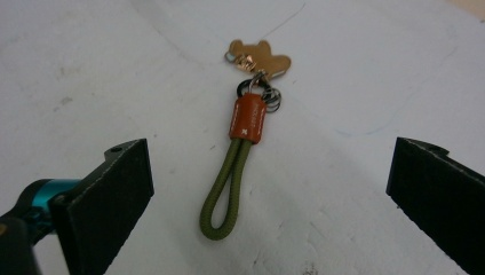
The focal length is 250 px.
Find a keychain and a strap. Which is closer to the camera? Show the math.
Keychain: at (253, 59), depth ≈ 20.9 cm
Strap: at (238, 151), depth ≈ 17.3 cm
Comparison: 17.3 < 20.9
Answer: strap
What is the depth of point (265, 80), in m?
0.197
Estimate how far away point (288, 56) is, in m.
0.218
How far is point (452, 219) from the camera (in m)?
0.070
